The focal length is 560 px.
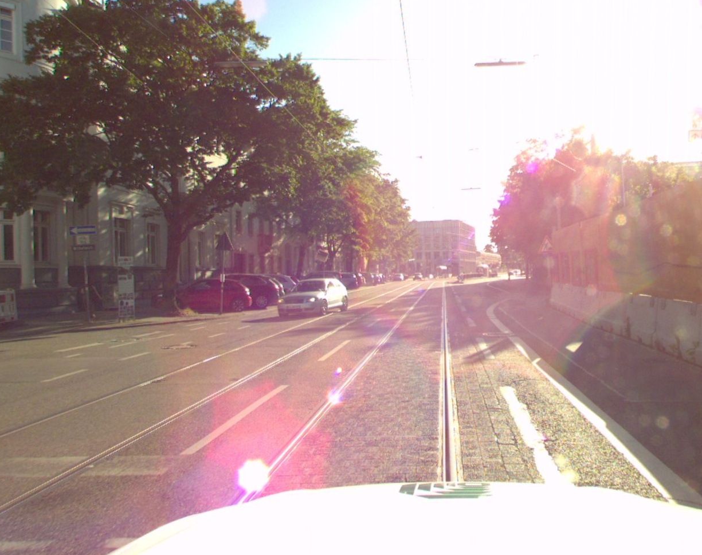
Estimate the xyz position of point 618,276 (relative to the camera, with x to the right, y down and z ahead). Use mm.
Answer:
(6765, -14, 13080)

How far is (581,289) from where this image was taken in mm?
16442

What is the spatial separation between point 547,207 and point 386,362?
37.0 m

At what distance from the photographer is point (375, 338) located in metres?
12.6

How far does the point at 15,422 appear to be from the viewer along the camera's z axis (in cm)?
663

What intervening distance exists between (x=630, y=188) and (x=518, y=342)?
81.7 ft

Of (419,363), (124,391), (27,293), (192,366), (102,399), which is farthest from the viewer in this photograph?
(27,293)

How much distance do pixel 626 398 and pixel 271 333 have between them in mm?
9859

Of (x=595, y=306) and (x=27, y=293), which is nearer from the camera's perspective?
(x=595, y=306)

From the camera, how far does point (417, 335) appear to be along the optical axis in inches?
508

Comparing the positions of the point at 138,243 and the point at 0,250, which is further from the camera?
the point at 138,243

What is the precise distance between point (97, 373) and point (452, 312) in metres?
12.1

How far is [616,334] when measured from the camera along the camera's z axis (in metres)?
12.1

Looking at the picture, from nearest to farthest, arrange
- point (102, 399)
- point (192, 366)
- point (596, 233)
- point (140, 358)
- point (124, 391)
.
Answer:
point (102, 399) → point (124, 391) → point (192, 366) → point (140, 358) → point (596, 233)

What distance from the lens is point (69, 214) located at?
1007 inches

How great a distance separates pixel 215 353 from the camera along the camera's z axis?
11314mm

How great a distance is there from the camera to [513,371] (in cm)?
795

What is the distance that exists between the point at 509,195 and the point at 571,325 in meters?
39.9

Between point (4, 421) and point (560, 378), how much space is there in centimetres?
652

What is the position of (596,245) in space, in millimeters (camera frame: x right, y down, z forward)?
(6930, -898, 14622)

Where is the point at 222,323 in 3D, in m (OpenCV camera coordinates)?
(-3.88, 1.44, 18.65)

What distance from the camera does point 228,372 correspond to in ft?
29.7

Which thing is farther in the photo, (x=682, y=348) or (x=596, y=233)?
(x=596, y=233)
